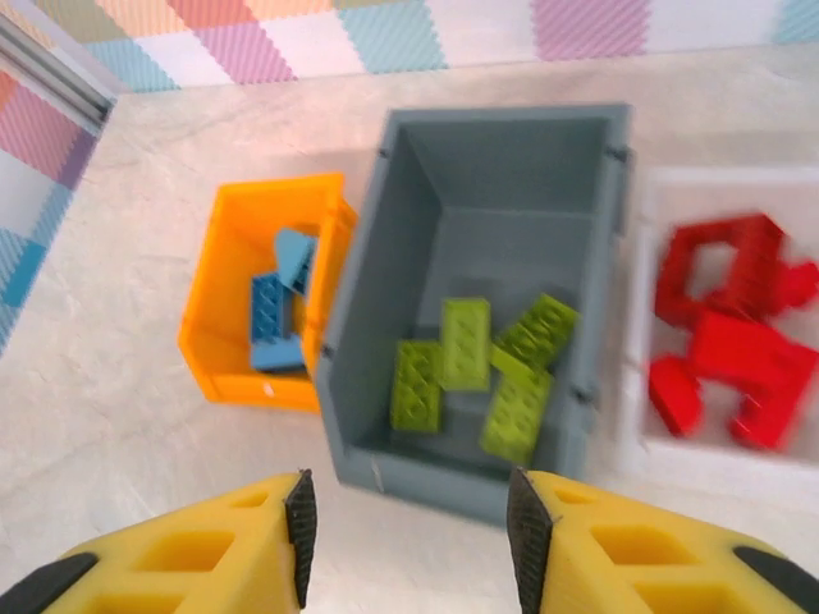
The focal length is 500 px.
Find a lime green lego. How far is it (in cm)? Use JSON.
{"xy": [465, 331], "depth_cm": 35.5}
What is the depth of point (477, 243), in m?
0.41
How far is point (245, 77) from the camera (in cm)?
57.3
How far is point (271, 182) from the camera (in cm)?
41.0
